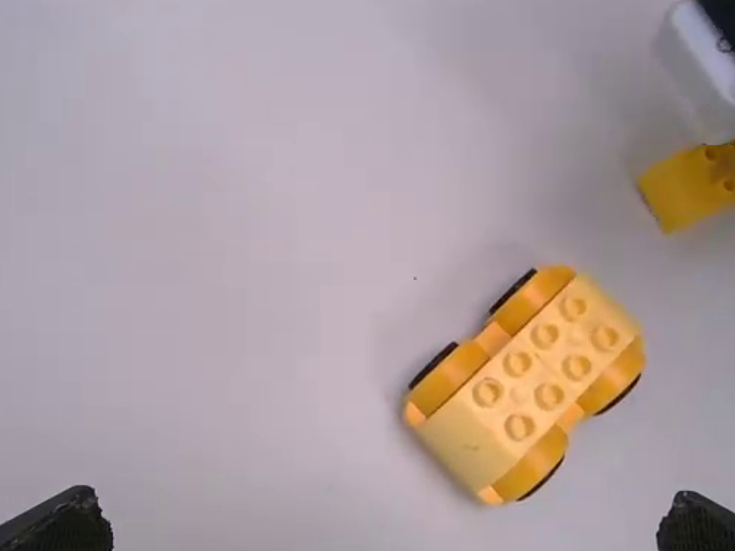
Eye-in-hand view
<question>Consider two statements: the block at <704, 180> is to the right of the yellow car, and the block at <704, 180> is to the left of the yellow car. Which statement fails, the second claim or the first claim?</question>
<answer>the second claim</answer>
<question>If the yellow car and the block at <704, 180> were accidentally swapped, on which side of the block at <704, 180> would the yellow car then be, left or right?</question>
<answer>right</answer>
